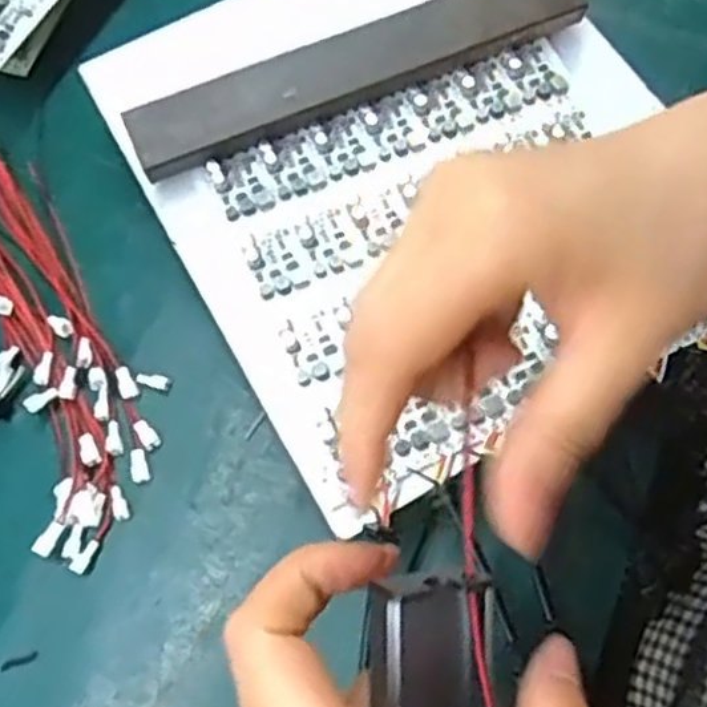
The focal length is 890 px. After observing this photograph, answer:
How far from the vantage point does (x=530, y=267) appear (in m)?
0.193

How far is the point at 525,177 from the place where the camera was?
0.198 metres

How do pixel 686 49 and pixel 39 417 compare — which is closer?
pixel 39 417

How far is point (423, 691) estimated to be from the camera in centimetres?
25.1

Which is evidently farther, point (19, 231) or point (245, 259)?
point (19, 231)

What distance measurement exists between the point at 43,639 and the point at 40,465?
6.9cm

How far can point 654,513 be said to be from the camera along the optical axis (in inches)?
14.00

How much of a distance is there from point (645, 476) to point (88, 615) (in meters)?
0.227

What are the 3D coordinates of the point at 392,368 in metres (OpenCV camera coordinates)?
(0.009, 0.003, 0.197)

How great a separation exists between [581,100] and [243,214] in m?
0.160

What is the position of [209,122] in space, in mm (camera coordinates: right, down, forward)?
(-60, -98, 376)

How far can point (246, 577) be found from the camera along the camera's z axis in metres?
0.366

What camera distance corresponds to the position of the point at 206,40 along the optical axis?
16.62 inches

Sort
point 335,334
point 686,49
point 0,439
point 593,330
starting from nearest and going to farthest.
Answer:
point 593,330
point 335,334
point 0,439
point 686,49

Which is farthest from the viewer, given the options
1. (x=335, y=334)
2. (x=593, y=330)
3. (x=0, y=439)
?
(x=0, y=439)

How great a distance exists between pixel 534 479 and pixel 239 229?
0.214m

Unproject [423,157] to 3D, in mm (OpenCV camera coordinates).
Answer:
(31, -87, 383)

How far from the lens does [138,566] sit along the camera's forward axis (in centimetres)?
37.0

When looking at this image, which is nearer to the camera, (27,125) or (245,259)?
(245,259)

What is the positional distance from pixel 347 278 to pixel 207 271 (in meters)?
0.058

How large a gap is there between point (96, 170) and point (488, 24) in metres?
0.201

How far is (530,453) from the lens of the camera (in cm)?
20.1

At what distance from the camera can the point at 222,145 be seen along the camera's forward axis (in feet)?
1.239
